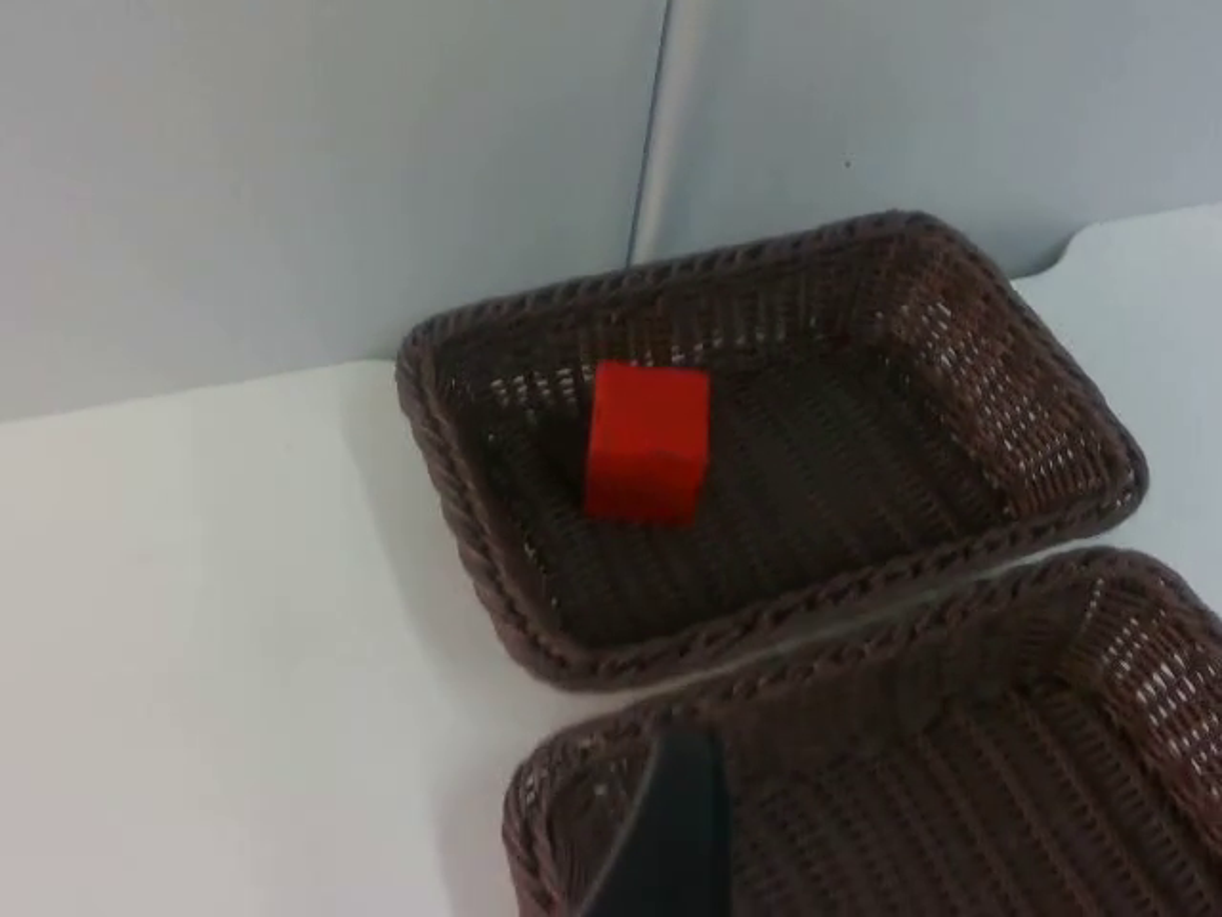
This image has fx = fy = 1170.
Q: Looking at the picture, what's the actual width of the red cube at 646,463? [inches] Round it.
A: Looks like 2 in.
